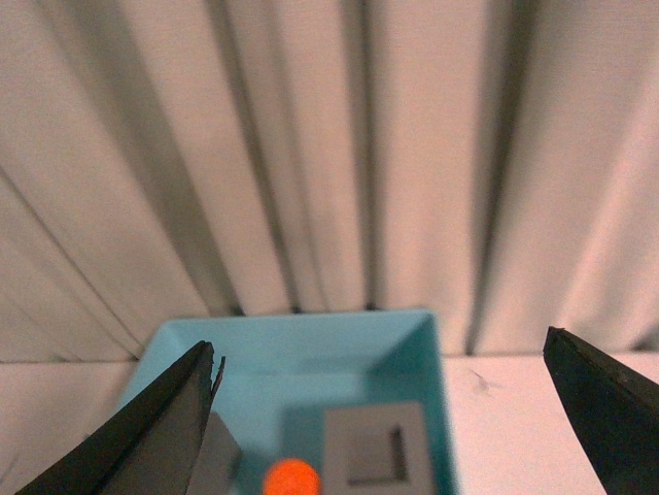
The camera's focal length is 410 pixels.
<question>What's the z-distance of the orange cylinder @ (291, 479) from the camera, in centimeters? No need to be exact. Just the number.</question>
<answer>33</answer>
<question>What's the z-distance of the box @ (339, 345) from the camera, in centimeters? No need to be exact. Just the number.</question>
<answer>47</answer>
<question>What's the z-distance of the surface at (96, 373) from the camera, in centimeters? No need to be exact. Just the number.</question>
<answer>56</answer>
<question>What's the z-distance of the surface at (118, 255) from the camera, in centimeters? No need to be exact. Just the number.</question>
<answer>42</answer>
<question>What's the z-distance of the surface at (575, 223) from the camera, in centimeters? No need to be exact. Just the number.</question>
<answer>34</answer>
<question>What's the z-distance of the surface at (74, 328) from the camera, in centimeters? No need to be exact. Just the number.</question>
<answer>53</answer>
